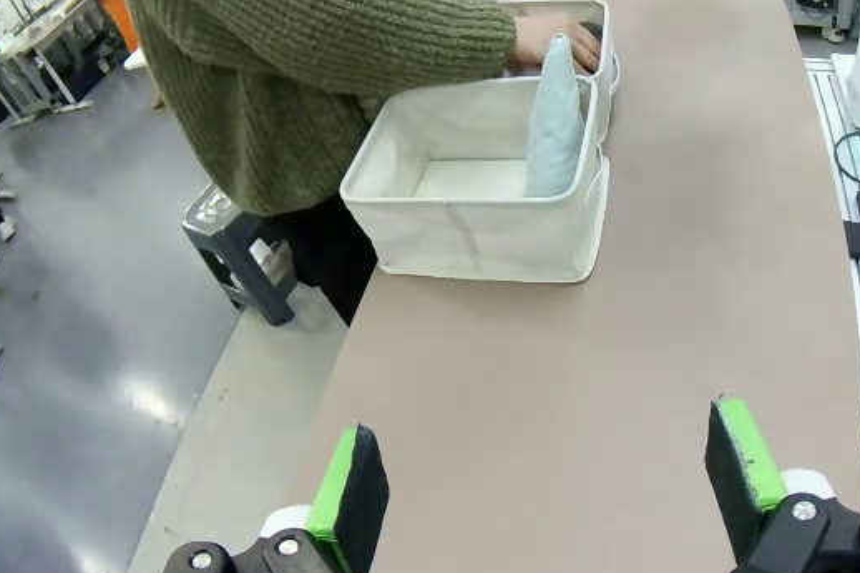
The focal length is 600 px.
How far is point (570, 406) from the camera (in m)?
0.60
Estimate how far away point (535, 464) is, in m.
0.57
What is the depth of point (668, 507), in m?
0.51
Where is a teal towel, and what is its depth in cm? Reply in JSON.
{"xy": [555, 130], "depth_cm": 67.6}
